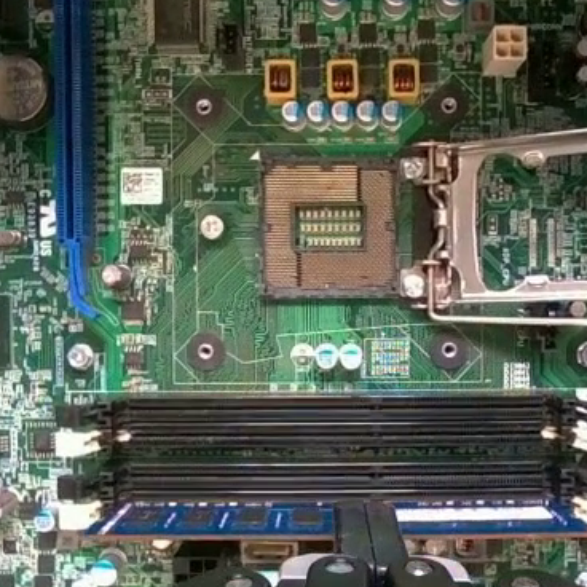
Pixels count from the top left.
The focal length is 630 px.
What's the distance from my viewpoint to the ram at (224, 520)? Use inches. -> It's roughly 7.1 in from the lens.
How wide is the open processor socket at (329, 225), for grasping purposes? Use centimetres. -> Something like 3.9 cm.
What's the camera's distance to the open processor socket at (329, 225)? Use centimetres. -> 19.3 cm.
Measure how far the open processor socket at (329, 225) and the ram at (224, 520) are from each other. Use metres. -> Somewhere around 0.092 m.
